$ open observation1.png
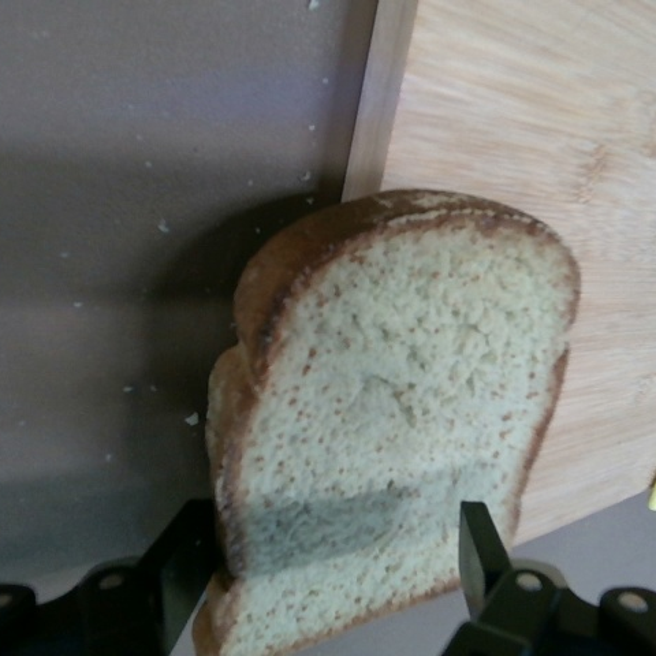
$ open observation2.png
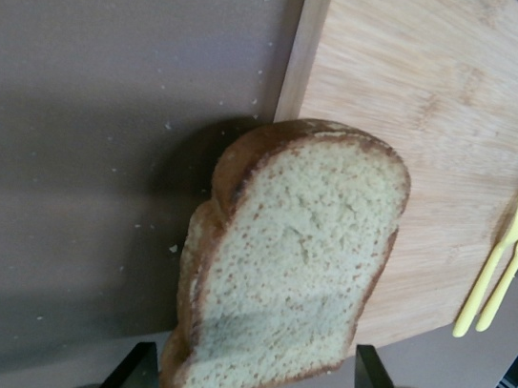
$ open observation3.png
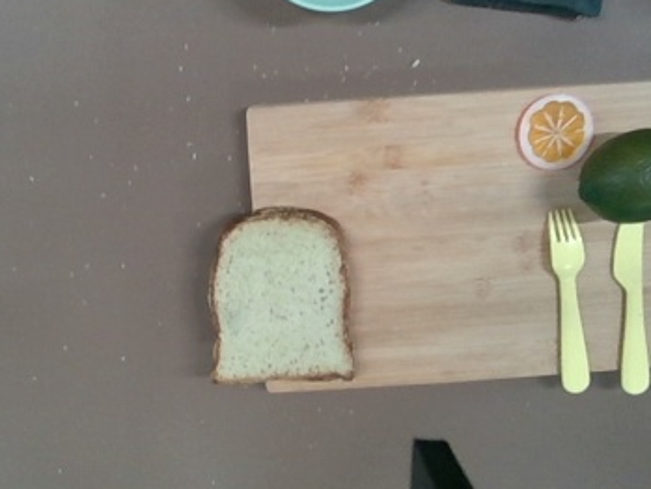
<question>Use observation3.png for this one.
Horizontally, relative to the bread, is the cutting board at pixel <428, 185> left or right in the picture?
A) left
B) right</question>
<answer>B</answer>
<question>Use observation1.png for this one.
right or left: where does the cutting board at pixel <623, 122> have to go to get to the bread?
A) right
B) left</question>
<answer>B</answer>
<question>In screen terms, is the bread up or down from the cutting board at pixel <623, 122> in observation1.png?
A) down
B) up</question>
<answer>A</answer>
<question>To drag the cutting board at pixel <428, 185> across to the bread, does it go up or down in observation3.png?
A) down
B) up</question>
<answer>A</answer>
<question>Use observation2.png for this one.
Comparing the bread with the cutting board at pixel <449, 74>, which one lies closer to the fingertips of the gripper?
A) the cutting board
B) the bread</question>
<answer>B</answer>
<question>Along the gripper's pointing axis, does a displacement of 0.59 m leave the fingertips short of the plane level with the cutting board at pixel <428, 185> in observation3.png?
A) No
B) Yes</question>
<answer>A</answer>
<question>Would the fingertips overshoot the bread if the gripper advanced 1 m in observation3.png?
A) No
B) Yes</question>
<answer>B</answer>
